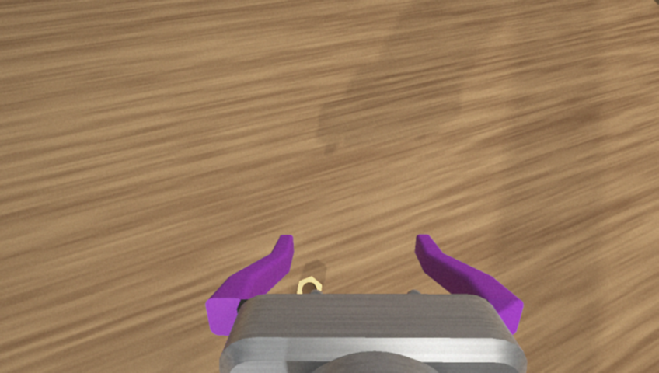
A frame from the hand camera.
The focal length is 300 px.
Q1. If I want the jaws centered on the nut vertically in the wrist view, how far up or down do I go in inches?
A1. down: 1.9 in

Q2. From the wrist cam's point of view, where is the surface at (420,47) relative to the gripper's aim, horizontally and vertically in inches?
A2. right: 3.2 in, up: 4.4 in

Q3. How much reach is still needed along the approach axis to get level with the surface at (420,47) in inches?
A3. 8.4 in

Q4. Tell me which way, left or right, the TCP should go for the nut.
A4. left

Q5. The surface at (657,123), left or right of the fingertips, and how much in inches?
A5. right: 13.5 in

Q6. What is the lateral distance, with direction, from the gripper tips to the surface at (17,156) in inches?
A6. left: 9.6 in

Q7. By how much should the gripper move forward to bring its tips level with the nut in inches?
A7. 1.2 in

